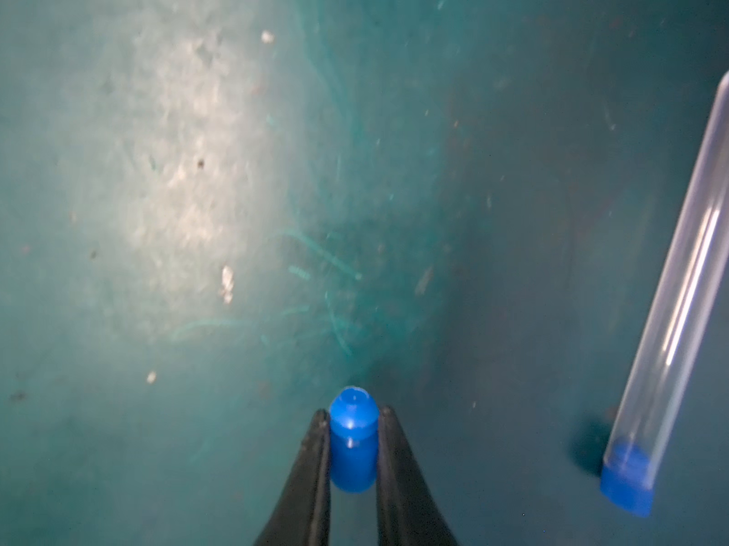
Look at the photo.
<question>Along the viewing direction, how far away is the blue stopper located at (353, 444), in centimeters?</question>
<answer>8.6 centimeters</answer>
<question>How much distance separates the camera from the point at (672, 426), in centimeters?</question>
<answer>14.6 centimeters</answer>
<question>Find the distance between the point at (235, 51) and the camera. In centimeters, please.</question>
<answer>9.5 centimeters</answer>
